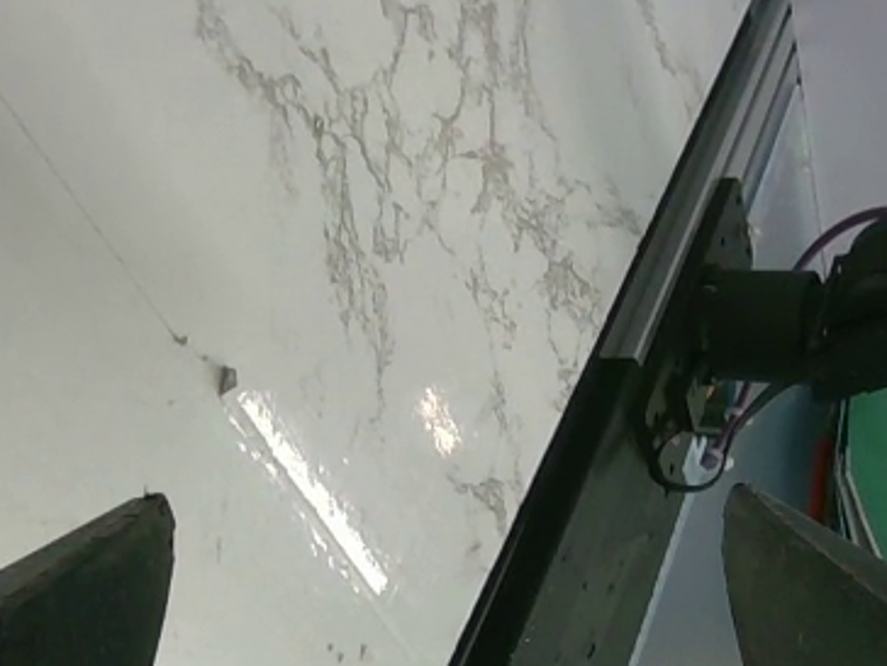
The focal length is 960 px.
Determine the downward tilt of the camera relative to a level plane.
around 32°

